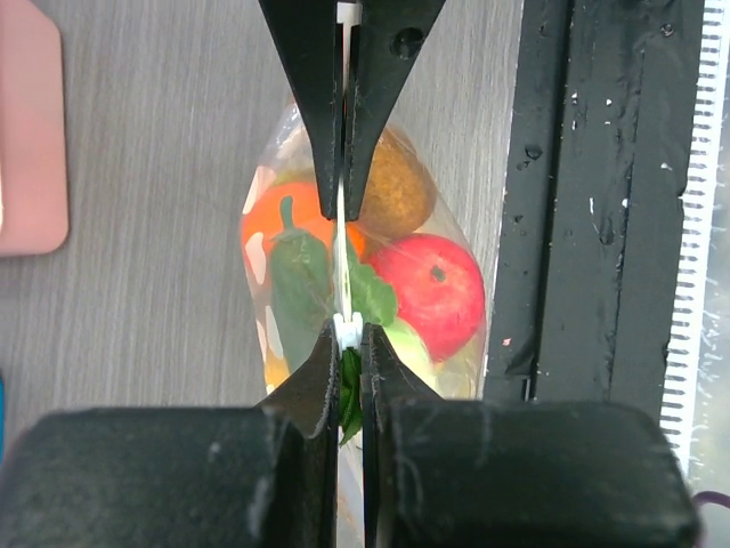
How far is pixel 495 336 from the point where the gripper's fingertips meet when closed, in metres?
0.27

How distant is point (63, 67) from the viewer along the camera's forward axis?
411 mm

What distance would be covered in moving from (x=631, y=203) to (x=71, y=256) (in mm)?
492

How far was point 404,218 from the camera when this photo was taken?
0.21 metres

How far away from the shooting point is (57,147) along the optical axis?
39.3cm

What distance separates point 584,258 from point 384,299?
0.27 m

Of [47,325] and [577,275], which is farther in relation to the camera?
[47,325]

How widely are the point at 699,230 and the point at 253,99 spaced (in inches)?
15.53

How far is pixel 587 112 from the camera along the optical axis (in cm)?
37.7

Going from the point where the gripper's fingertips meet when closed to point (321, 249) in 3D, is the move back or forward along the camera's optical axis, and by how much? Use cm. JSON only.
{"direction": "forward", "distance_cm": 3.6}

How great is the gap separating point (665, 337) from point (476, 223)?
0.18m

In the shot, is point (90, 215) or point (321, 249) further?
point (90, 215)

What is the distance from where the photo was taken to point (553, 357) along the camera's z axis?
1.219ft

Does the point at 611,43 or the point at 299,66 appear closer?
the point at 299,66

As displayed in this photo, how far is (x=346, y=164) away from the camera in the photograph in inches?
6.14

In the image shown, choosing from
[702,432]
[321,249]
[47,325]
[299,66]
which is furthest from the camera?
[47,325]

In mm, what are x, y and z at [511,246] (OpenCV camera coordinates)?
(127, -27, 392)

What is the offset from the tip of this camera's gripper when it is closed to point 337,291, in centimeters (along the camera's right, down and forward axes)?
(-0.7, -1.3, 0.5)

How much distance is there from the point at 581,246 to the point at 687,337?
11.2 cm

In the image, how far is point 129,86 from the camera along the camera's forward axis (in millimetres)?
406

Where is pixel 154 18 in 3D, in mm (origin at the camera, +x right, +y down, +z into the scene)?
(-194, -236, 406)

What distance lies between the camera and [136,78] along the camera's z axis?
1.331 feet

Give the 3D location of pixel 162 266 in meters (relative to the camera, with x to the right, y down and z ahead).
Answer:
(-0.182, -0.009, 0.398)

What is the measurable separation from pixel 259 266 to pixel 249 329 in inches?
6.99

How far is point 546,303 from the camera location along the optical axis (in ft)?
1.23

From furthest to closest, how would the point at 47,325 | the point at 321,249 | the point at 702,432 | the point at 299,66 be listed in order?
the point at 47,325 → the point at 702,432 → the point at 321,249 → the point at 299,66

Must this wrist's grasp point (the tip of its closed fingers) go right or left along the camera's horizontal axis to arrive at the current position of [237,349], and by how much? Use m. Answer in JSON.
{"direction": "left", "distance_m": 0.109}
